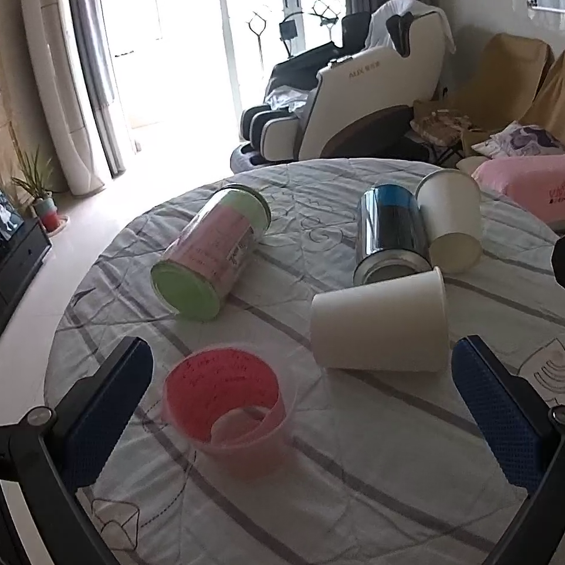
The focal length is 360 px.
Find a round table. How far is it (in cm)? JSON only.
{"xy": [366, 493], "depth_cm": 16.6}
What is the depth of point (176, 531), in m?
0.148
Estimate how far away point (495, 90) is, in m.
1.661
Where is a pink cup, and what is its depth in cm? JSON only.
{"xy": [227, 414], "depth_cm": 22.0}
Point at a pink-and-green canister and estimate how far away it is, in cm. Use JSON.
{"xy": [210, 253], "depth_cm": 29.0}
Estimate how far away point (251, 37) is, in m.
2.538
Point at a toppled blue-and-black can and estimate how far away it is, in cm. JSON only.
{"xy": [389, 233], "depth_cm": 28.6}
